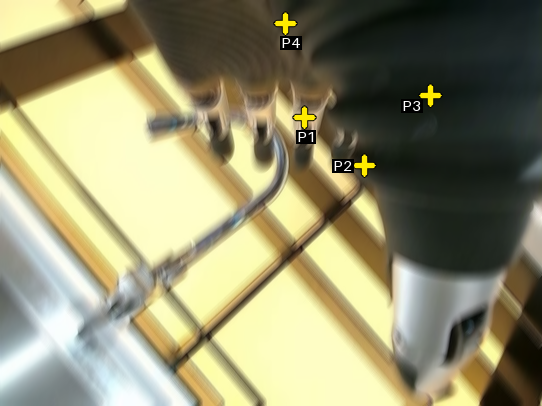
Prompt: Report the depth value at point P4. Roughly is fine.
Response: 2 in

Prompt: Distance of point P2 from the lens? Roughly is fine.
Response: 3 in

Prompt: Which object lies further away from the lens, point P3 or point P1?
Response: point P1

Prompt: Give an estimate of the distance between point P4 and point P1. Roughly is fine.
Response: 4 in

